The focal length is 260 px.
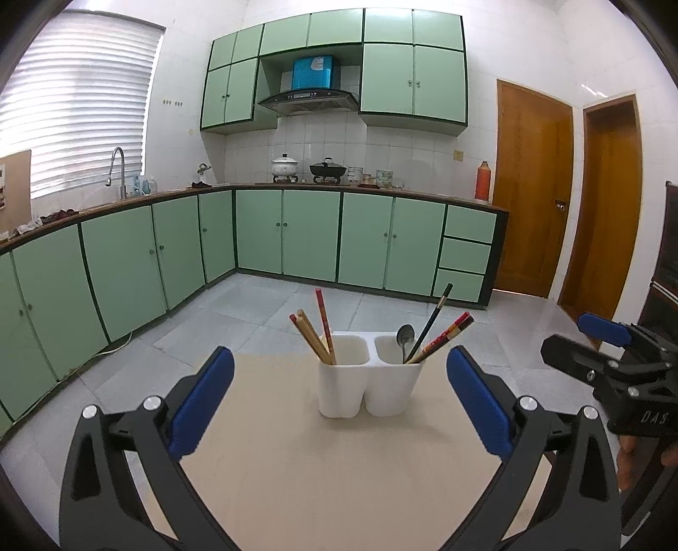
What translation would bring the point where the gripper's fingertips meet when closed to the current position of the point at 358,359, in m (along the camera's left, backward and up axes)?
(-0.024, -0.225, -0.080)

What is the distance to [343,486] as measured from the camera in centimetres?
25.1

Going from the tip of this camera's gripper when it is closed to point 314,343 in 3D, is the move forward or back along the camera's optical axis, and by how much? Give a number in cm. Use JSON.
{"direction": "forward", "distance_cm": 15.2}

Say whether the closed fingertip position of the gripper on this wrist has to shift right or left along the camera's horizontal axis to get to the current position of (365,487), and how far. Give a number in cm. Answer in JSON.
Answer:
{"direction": "right", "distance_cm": 3.1}

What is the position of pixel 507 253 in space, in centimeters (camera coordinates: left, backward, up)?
(-155.0, -206.3, 22.8)

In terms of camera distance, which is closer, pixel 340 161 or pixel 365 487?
pixel 365 487

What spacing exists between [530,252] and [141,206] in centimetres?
303.4

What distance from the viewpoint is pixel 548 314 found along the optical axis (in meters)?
1.757

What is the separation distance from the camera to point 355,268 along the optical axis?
6.337 feet

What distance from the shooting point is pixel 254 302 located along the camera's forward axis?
68.05 inches

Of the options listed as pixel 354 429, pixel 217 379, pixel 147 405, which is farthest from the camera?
pixel 354 429

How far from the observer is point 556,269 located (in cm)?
195.2

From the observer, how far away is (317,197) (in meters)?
1.805

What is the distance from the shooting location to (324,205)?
181.6 cm

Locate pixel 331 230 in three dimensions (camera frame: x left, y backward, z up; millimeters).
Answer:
(69, -1870, 346)

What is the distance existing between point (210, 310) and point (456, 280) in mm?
1721

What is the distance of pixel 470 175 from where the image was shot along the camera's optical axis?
1929 mm

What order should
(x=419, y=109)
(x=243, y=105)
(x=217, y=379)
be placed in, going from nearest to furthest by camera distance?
(x=217, y=379)
(x=419, y=109)
(x=243, y=105)

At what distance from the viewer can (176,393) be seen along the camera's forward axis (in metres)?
0.073

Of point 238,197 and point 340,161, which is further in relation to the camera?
point 340,161

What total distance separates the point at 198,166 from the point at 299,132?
3.341ft

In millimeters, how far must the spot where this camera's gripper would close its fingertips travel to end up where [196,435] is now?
82

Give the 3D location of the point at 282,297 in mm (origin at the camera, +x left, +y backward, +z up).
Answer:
(419, -1845, -141)

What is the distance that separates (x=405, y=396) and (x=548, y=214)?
247.4 cm

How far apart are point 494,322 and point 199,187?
237.3 cm

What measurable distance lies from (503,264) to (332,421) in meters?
2.356

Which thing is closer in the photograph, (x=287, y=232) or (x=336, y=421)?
(x=336, y=421)
